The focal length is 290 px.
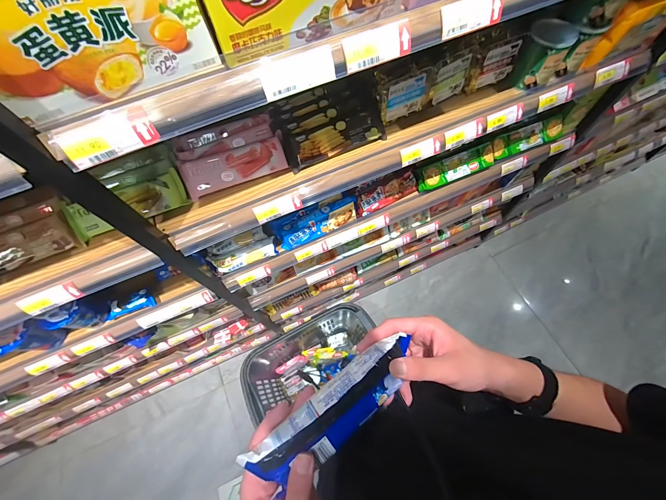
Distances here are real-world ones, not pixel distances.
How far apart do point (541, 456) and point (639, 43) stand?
0.886m

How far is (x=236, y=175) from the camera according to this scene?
561mm

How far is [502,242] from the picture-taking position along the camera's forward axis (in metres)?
1.692

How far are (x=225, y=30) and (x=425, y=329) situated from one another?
379 mm

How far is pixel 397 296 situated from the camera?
152.9 cm

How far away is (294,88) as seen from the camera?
0.371 meters

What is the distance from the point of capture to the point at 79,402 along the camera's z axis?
1097 millimetres

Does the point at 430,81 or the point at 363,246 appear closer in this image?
the point at 430,81

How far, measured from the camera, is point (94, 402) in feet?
3.723

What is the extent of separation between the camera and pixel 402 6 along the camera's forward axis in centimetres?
36.6

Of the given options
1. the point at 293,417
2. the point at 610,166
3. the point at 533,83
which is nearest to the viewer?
the point at 293,417

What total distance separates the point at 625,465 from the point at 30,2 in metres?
0.701

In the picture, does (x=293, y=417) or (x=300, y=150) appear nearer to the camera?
(x=293, y=417)

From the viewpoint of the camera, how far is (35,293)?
0.505 metres

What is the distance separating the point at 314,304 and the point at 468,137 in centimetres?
97.9

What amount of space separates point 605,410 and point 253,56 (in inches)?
22.44

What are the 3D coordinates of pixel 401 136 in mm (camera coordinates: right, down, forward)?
(145, -239, 612)

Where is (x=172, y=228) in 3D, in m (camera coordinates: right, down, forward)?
(-0.305, -0.041, 0.550)

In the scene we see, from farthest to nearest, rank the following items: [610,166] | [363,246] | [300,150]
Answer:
[610,166] → [363,246] → [300,150]

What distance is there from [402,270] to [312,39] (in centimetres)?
123.9

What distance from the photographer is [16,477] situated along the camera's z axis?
1270 mm

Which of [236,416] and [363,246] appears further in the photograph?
[236,416]

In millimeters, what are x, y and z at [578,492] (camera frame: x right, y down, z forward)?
(265, 262, 314)
